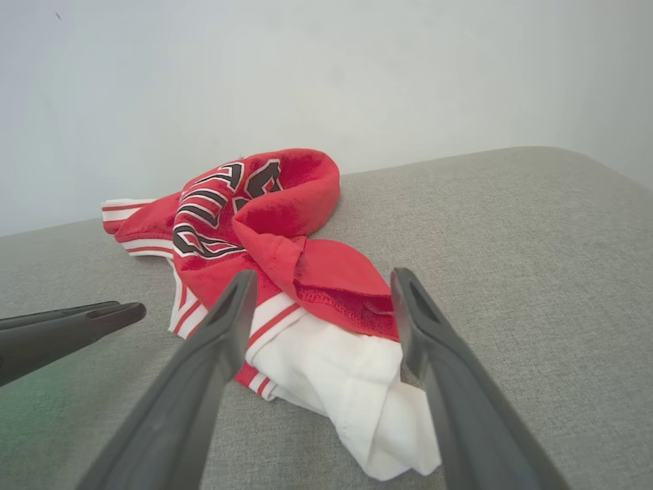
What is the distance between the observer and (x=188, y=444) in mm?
61

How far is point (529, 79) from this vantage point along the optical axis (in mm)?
529

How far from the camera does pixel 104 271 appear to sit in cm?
31.3

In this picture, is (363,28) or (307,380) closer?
(307,380)

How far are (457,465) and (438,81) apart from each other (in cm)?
58.3

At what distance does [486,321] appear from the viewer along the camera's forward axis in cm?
19.8

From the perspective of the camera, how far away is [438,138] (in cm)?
57.7

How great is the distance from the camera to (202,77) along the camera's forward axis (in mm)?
530

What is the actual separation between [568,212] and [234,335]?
1.022 feet

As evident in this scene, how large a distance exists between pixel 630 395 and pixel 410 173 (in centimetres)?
30.9

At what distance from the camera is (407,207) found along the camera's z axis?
324 mm

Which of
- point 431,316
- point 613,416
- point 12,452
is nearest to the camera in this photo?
point 431,316

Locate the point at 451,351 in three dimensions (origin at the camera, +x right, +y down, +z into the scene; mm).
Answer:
(30, 25, 76)

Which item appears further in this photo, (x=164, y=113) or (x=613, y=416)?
(x=164, y=113)

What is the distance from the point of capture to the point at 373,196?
36.0cm

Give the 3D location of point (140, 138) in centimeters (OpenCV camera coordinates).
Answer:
(-31.0, -17.7, 57.2)

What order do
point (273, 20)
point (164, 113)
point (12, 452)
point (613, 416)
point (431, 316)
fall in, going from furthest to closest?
point (164, 113) → point (273, 20) → point (12, 452) → point (613, 416) → point (431, 316)

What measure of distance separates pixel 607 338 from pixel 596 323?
11mm

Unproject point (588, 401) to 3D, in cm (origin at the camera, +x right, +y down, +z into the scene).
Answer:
(13.1, 7.8, 15.2)

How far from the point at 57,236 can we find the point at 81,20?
32.1 centimetres

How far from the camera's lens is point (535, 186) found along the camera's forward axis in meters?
0.329

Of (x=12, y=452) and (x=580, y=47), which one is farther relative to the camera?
(x=580, y=47)

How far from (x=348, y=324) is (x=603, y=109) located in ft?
2.130
